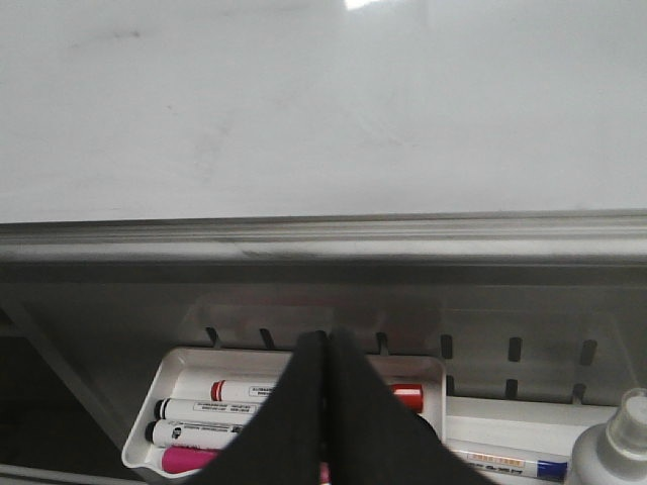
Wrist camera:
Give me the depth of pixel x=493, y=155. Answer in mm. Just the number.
206
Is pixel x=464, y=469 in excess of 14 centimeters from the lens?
No
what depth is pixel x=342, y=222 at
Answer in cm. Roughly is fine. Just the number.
21
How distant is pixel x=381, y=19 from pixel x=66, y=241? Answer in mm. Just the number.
185
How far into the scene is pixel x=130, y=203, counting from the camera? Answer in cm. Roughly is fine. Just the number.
24
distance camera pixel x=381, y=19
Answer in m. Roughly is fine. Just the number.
0.21
